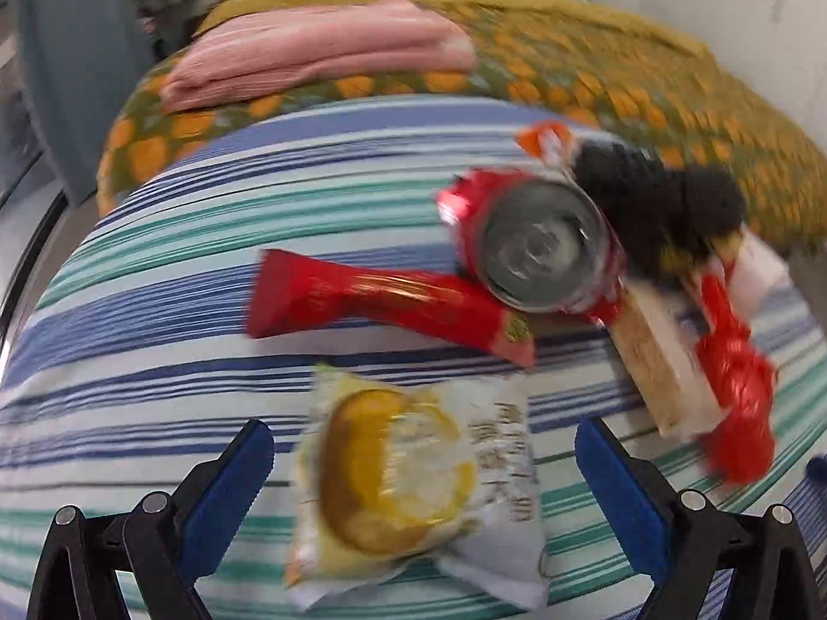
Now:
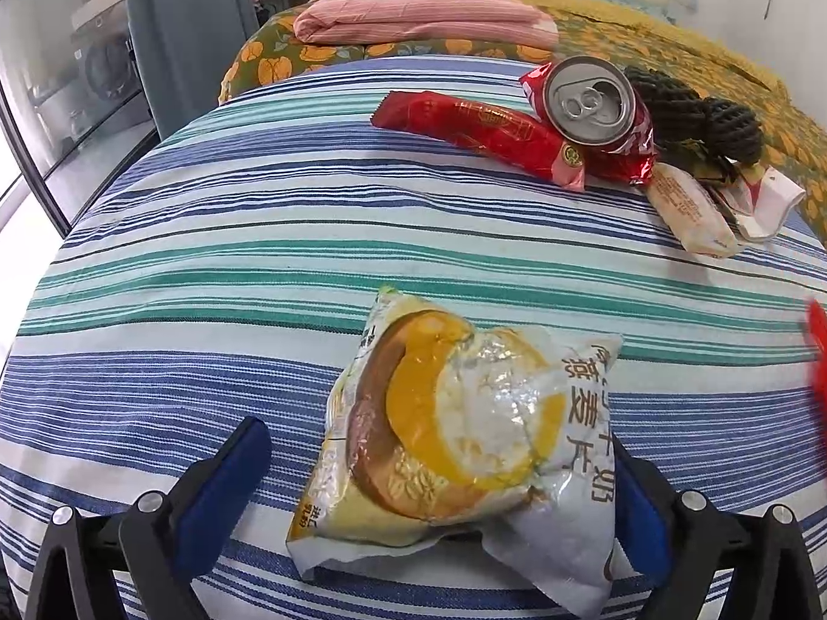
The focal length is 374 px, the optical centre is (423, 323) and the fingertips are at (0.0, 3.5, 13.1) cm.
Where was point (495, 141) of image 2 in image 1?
[413, 320]
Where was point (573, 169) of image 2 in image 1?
[518, 344]
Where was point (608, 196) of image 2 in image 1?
[559, 348]
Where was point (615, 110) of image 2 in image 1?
[574, 247]
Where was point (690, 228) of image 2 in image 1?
[666, 413]
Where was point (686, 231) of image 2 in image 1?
[662, 417]
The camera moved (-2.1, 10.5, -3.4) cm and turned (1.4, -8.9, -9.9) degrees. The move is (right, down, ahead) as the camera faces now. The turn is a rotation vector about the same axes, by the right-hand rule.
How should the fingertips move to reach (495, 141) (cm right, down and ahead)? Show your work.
Same point in image 1: (413, 320)
Lens distortion: too large to triangulate
Estimated depth ≈ 18.7 cm
Right of the camera ≈ 4.0 cm
Down from the camera ≈ -10.1 cm
From the fingertips = (right, down, depth) - fingertips = (4.0, -10.1, 18.7) - (0.0, 3.5, 13.1) = (4.0, -13.6, 5.6) cm
Would the fingertips close on that exact spot? no
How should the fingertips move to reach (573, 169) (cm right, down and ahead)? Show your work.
Same point in image 1: (518, 344)
Lens distortion: too large to triangulate
Estimated depth ≈ 17.9 cm
Right of the camera ≈ 8.1 cm
Down from the camera ≈ -8.4 cm
From the fingertips = (right, down, depth) - fingertips = (8.1, -8.4, 17.9) - (0.0, 3.5, 13.1) = (8.1, -11.9, 4.8) cm
Would the fingertips close on that exact spot? no
